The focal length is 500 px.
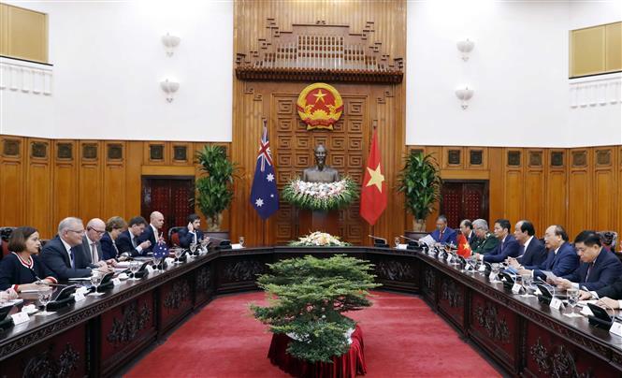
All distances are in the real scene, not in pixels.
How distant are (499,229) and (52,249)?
4.83 m

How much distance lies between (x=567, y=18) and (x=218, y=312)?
30.2 ft

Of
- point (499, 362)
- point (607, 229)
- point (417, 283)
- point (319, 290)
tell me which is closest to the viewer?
point (319, 290)

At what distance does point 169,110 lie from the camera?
10.1m

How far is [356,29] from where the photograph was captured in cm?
1023

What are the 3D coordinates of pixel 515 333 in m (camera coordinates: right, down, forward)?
(1.56, 1.10, 3.83)

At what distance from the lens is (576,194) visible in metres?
10.3

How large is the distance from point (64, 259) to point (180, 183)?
19.6 ft

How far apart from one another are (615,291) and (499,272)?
100cm

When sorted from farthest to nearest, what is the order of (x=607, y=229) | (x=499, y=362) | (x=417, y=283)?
(x=607, y=229), (x=417, y=283), (x=499, y=362)

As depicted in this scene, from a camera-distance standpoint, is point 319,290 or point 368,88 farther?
point 368,88

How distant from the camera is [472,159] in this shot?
10391 mm

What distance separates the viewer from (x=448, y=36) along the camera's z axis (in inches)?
408

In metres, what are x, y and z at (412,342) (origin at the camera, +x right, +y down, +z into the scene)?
(1.01, 1.54, 5.03)

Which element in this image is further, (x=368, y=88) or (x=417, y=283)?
(x=368, y=88)

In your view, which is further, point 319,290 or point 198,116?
point 198,116

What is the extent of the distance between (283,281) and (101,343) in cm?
141

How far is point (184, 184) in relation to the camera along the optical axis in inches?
402

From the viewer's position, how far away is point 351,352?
3.84m

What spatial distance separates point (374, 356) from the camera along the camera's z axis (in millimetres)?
4570

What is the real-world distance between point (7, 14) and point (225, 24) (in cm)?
402

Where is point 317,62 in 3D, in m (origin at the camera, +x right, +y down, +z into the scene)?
(0.13, -2.52, 10.04)

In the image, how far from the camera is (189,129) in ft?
33.3
